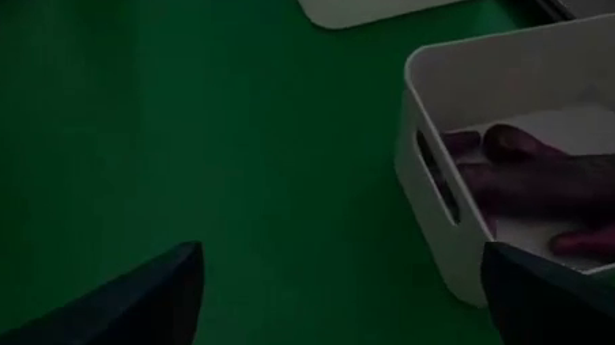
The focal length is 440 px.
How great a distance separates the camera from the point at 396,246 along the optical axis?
0.268m

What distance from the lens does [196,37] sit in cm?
36.6

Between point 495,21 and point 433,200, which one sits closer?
point 433,200

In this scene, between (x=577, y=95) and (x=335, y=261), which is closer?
(x=335, y=261)

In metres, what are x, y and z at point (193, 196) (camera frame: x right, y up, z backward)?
(-0.073, -0.015, -0.283)

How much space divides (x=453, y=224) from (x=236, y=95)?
18.8cm

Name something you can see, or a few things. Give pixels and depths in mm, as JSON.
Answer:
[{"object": "eggplants", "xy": [576, 182], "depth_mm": 255}]

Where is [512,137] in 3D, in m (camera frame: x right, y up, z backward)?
(0.132, 0.022, -0.285)

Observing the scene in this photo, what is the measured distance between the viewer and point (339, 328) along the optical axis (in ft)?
0.789

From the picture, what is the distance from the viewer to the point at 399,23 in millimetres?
381

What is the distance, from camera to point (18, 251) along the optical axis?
10.20 inches

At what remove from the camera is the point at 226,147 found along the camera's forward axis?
305 millimetres

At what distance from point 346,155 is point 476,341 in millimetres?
140

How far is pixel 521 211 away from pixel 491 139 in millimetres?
53

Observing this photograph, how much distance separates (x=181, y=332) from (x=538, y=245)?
0.797 feet

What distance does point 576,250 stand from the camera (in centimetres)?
25.8

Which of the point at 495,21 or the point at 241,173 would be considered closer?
the point at 241,173

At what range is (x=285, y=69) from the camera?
348mm
